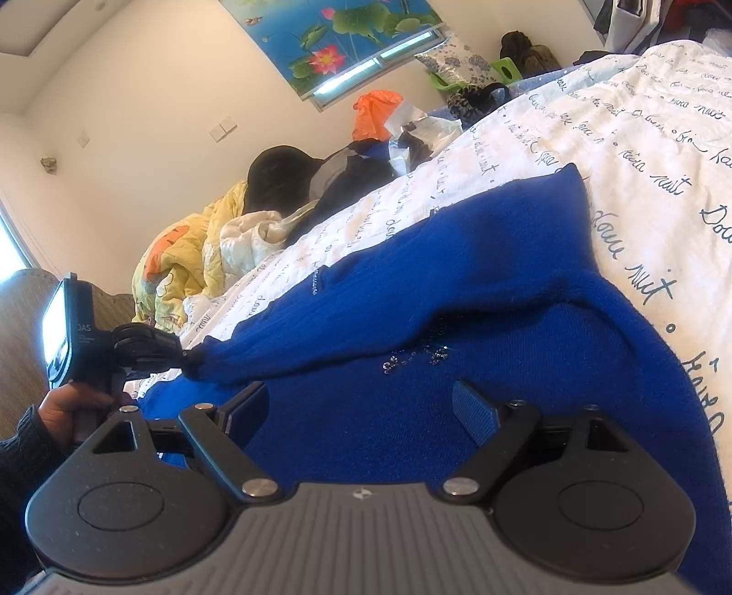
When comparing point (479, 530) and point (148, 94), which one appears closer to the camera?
point (479, 530)

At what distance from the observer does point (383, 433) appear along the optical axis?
0.167 m

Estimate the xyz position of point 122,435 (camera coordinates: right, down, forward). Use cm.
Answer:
(-6.6, 3.6, 7.2)

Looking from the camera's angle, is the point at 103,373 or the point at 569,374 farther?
the point at 103,373

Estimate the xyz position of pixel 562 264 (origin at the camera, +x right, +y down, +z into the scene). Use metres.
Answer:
(0.106, -0.022, 0.159)

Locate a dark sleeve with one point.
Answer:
(24, 460)

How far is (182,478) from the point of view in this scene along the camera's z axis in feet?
0.176

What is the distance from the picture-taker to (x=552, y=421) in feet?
0.266

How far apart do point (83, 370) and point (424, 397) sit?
0.271 m

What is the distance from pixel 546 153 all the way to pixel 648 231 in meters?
0.198

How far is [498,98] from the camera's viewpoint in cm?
73.0

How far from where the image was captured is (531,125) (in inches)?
15.28

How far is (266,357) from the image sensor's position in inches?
11.94

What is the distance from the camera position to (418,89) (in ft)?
6.485

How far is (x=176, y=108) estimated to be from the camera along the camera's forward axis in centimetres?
174.0

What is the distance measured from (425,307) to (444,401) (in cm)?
6.6

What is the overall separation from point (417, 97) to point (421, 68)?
0.230 meters

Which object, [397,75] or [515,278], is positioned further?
[397,75]
